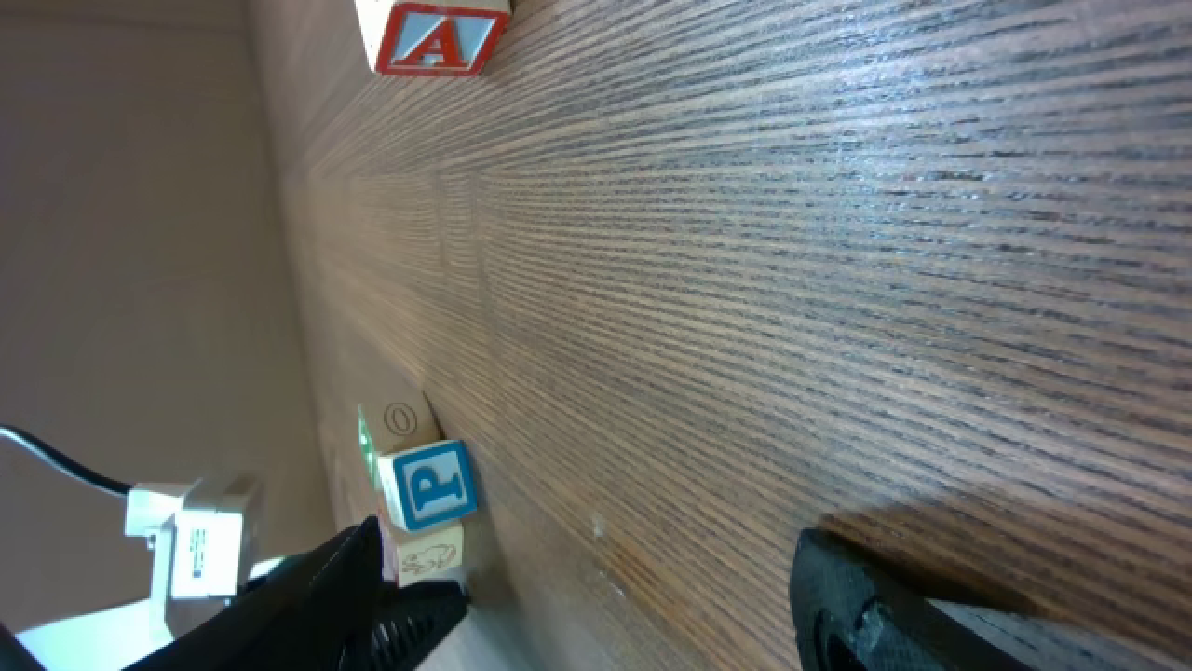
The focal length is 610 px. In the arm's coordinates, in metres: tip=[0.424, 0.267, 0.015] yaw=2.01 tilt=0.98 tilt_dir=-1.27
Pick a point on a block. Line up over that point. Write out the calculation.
Block: at (438, 34)
Spot straight below the gripper: (724, 498)
Error right in the picture: about -0.088 m
Error up in the picture: about 0.086 m
Picture right, in the arm's axes = (cos(yaw), sin(yaw)) = (cos(2.01), sin(2.01)) = (-0.425, 0.905)
Picture up, in the arm's axes = (-sin(yaw), cos(yaw)) = (-0.905, -0.425)
Move = error right * picture right + error up * picture up = -0.088 * (-0.425, 0.905) + 0.086 * (-0.905, -0.425) = (-0.040, -0.116) m
New position = tip + move = (0.424, 0.267) + (-0.040, -0.116) = (0.384, 0.151) m
Distance to move = sqrt((-0.040)^2 + (-0.116)^2) = 0.123 m
Lined up to begin with (within 0.02 m)? 0.123 >= 0.02, so no
